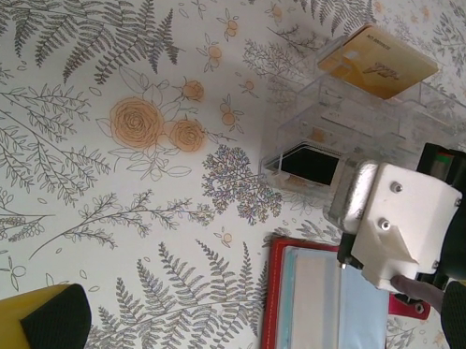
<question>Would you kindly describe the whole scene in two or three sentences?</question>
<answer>A pale surface printed with ferns, sprigs and orange flowers fills most of the view. On the right, a gold card rests on a clear plastic container, and a red-edged object with a pale, see-through-looking middle lies below it. Part of a white and black gripper reaches in from the right, and a yellow and black part shows at the lower left.</answer>
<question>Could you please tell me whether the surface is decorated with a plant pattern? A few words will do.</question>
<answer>Yes, it is.</answer>
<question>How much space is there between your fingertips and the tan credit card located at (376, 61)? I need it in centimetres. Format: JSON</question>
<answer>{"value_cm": 23.3}</answer>
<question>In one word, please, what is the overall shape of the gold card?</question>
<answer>Rectangular</answer>
